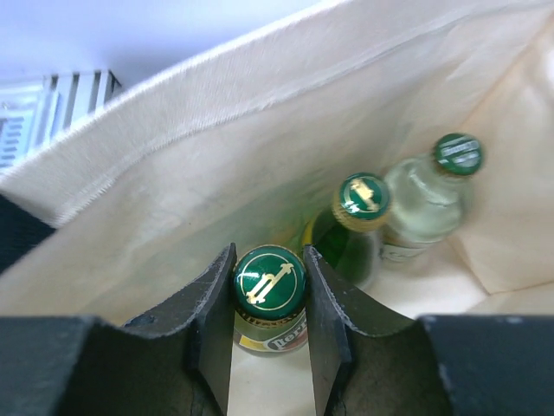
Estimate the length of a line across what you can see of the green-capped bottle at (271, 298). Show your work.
Real size ≈ 1.8 cm
Opposite edges: (236, 299), (305, 298)
Apparent size = sqrt((305 - 236)^2 + (299 - 298)^2) = 69 px
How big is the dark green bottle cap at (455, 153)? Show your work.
Real size ≈ 2.6 cm
Opposite edges: (433, 152), (482, 156)
Apparent size = sqrt((482 - 433)^2 + (156 - 152)^2) = 49 px
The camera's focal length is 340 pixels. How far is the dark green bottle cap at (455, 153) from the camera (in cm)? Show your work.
Depth = focal length * real size / apparent size = 340 * 2.6 / 49 = 18.0 cm
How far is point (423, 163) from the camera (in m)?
0.204
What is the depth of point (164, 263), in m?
0.206
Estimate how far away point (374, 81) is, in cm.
14.7
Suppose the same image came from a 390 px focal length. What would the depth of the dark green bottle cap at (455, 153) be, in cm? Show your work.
Depth = focal length * real size / apparent size = 390 * 2.6 / 49 = 20.7 cm
